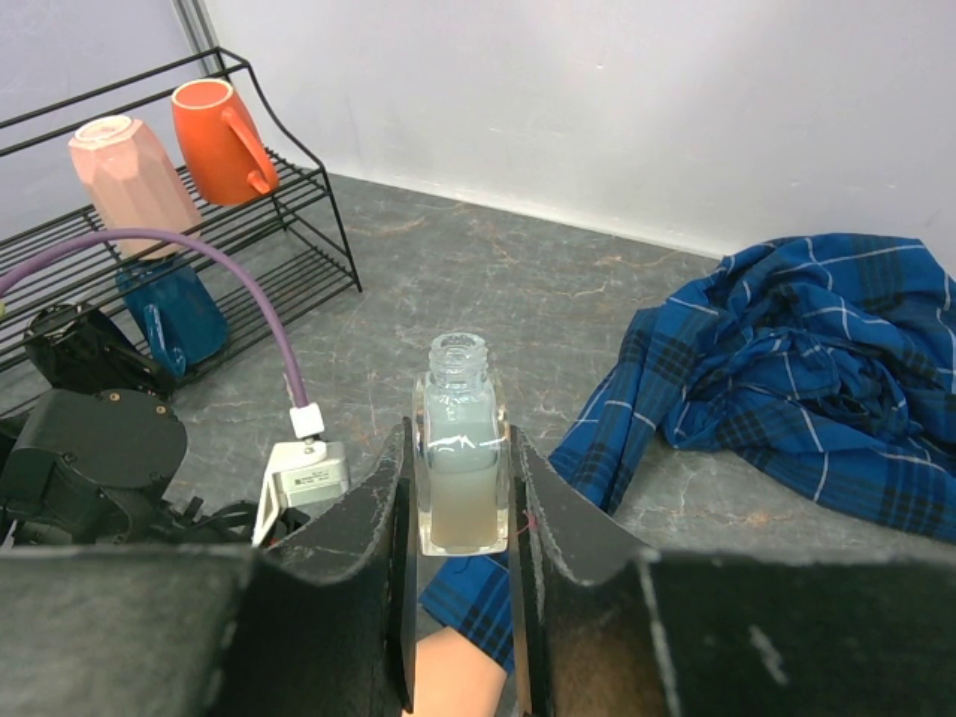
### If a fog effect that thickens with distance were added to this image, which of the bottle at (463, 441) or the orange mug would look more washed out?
The orange mug.

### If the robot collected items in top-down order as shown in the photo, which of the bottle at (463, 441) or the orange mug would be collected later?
The bottle.

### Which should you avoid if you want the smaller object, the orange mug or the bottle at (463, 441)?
The orange mug.

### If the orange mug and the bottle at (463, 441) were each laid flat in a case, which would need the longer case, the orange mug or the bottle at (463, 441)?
The orange mug.

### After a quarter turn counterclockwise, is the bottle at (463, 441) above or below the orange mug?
Above.

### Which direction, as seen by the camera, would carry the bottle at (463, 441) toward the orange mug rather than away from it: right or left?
Left.

